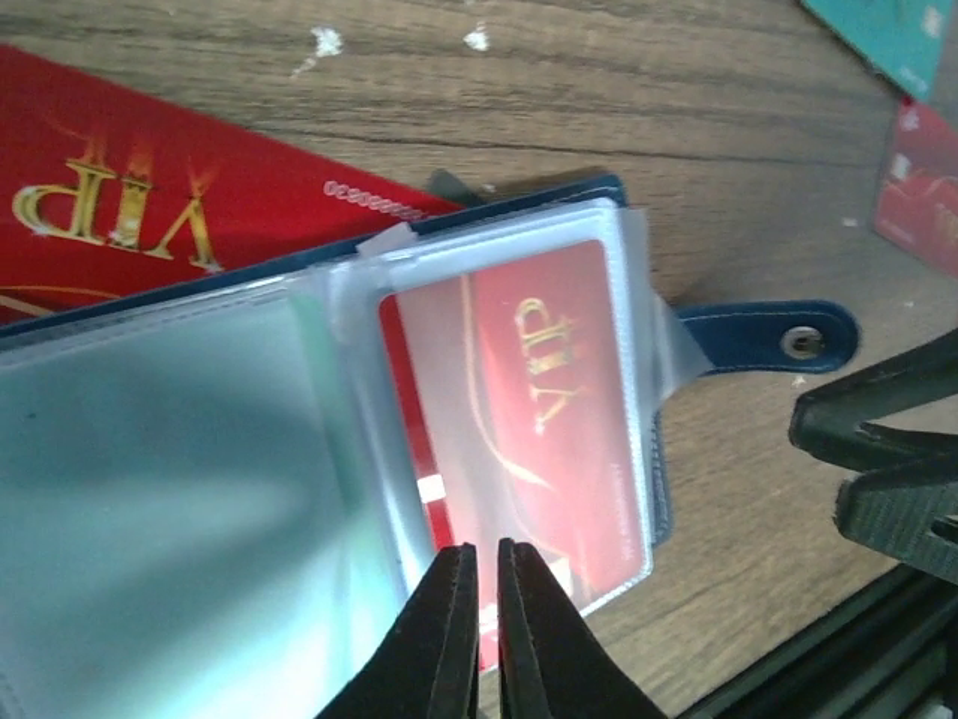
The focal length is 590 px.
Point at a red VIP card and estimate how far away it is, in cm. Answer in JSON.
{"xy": [916, 216], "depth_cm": 23.3}
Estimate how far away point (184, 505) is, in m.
0.094
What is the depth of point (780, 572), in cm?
21.6
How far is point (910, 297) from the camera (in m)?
0.241
